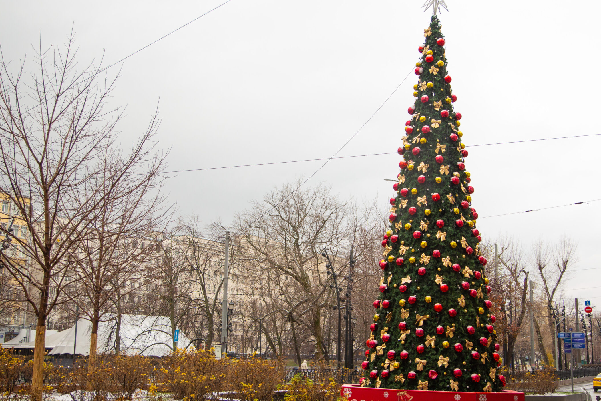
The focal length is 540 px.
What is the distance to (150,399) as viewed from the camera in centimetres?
1415

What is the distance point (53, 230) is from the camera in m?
17.5

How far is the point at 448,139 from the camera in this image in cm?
1362

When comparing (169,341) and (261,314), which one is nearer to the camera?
(169,341)

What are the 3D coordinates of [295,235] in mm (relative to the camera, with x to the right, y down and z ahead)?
(-357, 2236, 35123)

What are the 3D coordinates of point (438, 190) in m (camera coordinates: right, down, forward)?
(3.31, -0.24, 13.24)

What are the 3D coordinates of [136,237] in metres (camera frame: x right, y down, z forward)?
(-4.87, 1.09, 15.95)

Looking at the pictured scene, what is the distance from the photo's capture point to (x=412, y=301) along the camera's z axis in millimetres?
12611

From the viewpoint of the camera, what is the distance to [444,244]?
507 inches

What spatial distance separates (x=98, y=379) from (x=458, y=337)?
7.79m

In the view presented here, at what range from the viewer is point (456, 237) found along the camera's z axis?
42.7ft

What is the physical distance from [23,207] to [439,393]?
31.4 ft

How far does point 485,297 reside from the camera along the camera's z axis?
43.4 ft

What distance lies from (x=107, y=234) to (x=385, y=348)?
773 centimetres

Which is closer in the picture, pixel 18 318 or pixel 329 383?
pixel 329 383

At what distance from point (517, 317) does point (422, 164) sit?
123ft

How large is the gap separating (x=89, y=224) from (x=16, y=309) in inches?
221

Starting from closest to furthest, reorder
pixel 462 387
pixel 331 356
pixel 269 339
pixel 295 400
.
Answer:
pixel 295 400 < pixel 462 387 < pixel 269 339 < pixel 331 356

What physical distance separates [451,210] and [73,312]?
49.9ft

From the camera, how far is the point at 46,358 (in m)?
19.4

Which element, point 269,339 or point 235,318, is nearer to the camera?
point 269,339

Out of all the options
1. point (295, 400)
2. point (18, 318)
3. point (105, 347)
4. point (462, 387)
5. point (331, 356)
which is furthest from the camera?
point (18, 318)

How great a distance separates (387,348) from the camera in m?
12.8
